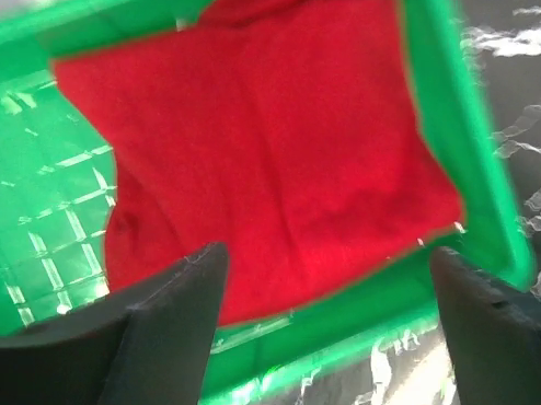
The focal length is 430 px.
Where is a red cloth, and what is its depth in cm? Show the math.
Pixel: (259, 124)
Edges: (208, 8), (304, 304)
Apparent size = √((304 - 208)² + (304 - 8)²) = 311 px
Actual size ≈ 18.9 cm
Distance = focal length · actual size / apparent size = 430 · 18.9 / 311 = 26.1 cm
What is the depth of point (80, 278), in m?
0.280
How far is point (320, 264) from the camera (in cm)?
26.8
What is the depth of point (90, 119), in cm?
25.1
